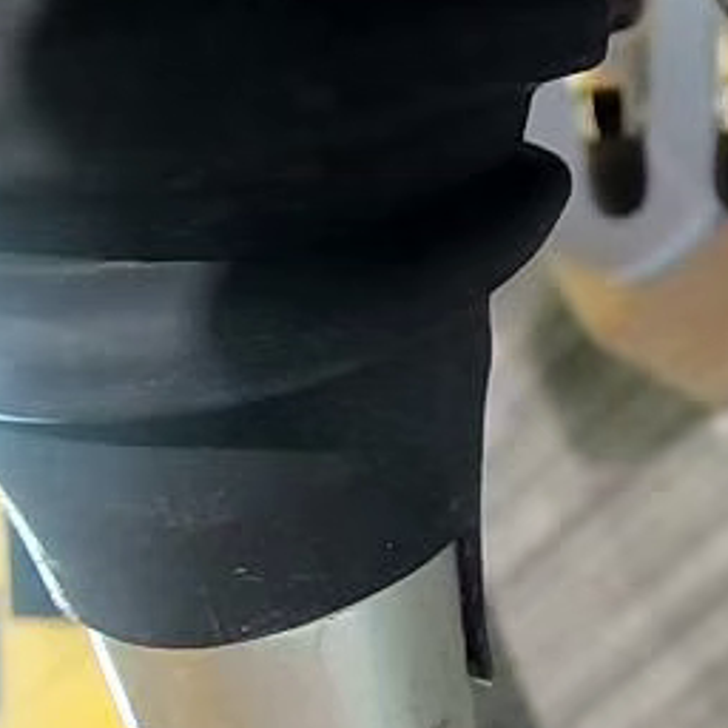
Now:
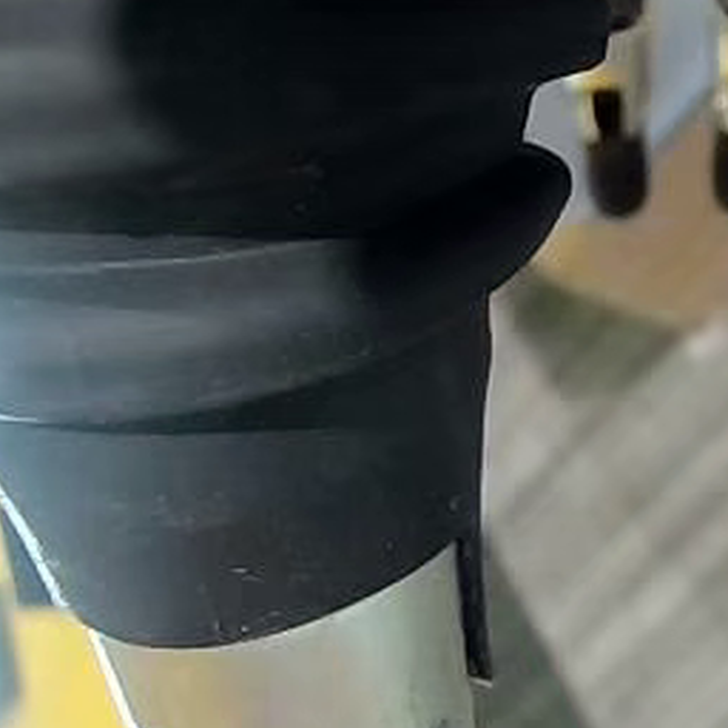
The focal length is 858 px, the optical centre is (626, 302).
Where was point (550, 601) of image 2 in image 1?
[544, 674]
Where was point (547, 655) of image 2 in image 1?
out of view
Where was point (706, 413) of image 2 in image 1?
out of view
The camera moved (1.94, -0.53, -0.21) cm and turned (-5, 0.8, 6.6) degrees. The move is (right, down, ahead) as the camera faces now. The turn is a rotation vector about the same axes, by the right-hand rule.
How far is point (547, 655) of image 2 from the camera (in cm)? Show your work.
Match in image 1: out of view, so can't triangulate
Depth ≈ 69.0 cm
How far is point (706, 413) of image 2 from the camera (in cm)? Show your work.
Match in image 1: out of view, so can't triangulate
Depth ≈ 65.3 cm
